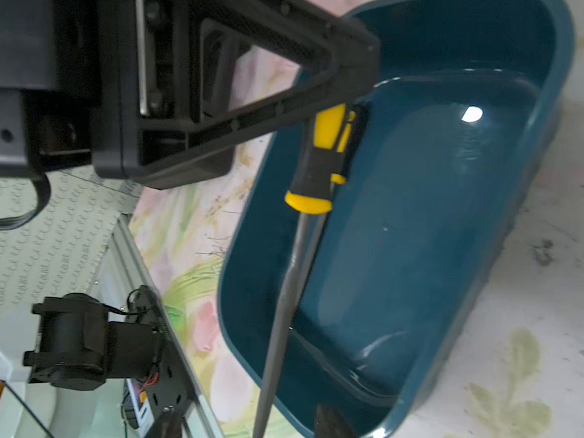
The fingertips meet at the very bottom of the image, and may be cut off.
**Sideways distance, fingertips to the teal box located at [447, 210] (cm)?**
13.0 centimeters right

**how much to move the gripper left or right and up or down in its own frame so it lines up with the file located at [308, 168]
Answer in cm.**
2.2 centimeters right and 5.3 centimeters up

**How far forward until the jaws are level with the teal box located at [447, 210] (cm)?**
14.2 centimeters

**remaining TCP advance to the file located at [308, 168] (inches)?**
2.2 inches

